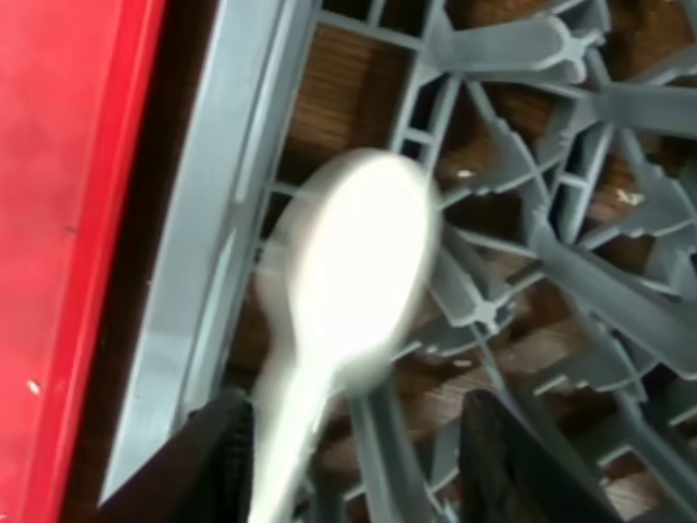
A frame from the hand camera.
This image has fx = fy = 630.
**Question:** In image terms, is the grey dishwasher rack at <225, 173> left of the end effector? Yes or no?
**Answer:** yes

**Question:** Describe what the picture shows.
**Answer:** A blurry white spoon is seen between two dark gripper fingers above a grey plastic rack, with a red object along the left side.

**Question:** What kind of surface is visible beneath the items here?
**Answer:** A brown surface that looks like wood shows through the gaps.

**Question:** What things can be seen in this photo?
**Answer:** White spoon, grey plastic rack, red panel, dark gripper fingers

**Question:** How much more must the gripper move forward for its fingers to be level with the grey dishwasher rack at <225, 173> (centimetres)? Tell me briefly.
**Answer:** It's 2.7 centimetres.

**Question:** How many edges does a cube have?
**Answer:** 12 edges

